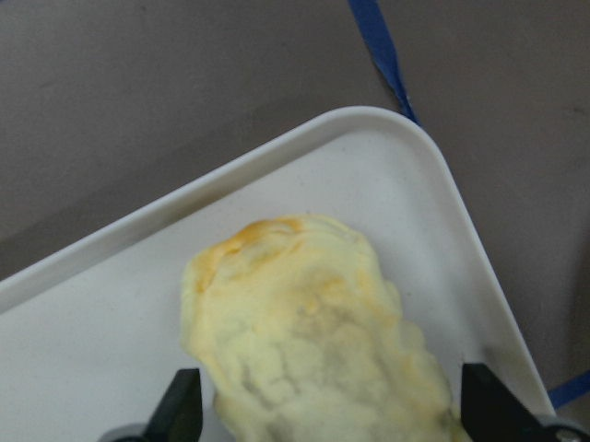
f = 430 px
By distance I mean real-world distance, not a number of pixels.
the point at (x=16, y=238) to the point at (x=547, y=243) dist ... 8.1 in
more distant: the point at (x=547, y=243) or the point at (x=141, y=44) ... the point at (x=547, y=243)
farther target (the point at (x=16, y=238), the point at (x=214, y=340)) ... the point at (x=16, y=238)
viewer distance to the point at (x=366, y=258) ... 5.3 in
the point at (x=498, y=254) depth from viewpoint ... 6.9 in
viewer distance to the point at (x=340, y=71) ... 6.2 in
